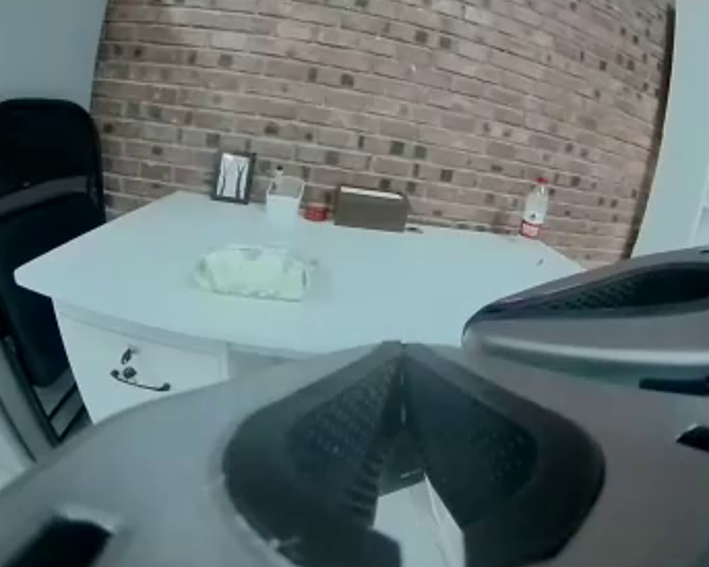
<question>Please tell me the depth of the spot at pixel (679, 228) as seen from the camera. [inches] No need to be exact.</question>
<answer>33 inches.</answer>
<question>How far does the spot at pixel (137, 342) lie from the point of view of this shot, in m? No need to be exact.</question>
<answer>0.47 meters.</answer>
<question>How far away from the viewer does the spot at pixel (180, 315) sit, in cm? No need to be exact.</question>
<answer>42 centimeters.</answer>
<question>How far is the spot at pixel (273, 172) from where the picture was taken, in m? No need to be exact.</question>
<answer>0.89 meters.</answer>
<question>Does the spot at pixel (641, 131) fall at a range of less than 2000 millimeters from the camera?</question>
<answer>Yes.</answer>
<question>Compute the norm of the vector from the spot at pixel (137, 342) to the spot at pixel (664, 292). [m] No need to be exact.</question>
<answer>0.60 meters.</answer>
